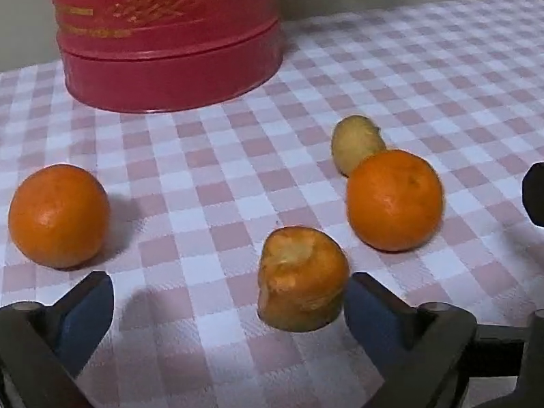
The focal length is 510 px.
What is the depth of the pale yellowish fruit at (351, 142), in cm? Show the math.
Actual size ≈ 2.5 cm
Endpoints: (331, 158), (376, 125)
Apparent size = √((376 - 331)² + (158 - 125)²) = 56 px
Depth = focal length × actual size / apparent size = 510 × 2.5 / 56 = 22.8 cm
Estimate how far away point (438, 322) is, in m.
0.09
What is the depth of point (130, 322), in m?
0.17
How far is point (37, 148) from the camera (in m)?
0.27
